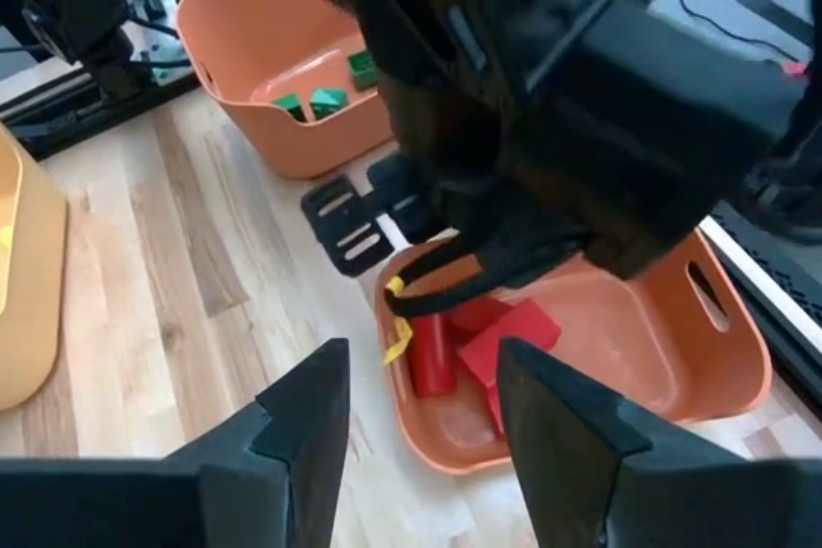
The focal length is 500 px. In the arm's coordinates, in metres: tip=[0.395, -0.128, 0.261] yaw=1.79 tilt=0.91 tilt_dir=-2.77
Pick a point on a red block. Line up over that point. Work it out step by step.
Red block: pixel (478, 350)
Where the gripper would land: (460, 499)
Offset right in the picture ~ 0.021 m
Offset up in the picture ~ 0.091 m
Picture right, in the arm's axes = (cos(yaw), sin(yaw)) = (cos(1.79), sin(1.79)) = (-0.217, 0.976)
Picture up, in the arm's axes = (-sin(yaw), cos(yaw)) = (-0.976, -0.217)
Move = offset right * picture right + offset up * picture up = 0.021 * (-0.217, 0.976) + 0.091 * (-0.976, -0.217) = (-0.093, 0.001) m
Target = tip + move = (0.395, -0.128) + (-0.093, 0.001) = (0.302, -0.127) m
Length of the move = sqrt((-0.093)**2 + 0.001**2) = 0.093 m
Lined up before moving (within 0.02 m)? 0.093 >= 0.02, so no
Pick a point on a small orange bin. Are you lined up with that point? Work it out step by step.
Small orange bin: pixel (661, 337)
Where the gripper would land: (460, 499)
Offset right in the picture ~ 0.150 m
Offset up in the picture ~ 0.101 m
Picture right, in the arm's axes = (cos(yaw), sin(yaw)) = (cos(1.79), sin(1.79)) = (-0.217, 0.976)
Picture up, in the arm's axes = (-sin(yaw), cos(yaw)) = (-0.976, -0.217)
Move = offset right * picture right + offset up * picture up = 0.150 * (-0.217, 0.976) + 0.101 * (-0.976, -0.217) = (-0.131, 0.124) m
Target = tip + move = (0.395, -0.128) + (-0.131, 0.124) = (0.264, -0.004) m
Length of the move = sqrt((-0.131)**2 + 0.124**2) = 0.180 m
Lined up (within 0.02 m)? 0.180 >= 0.02, so no
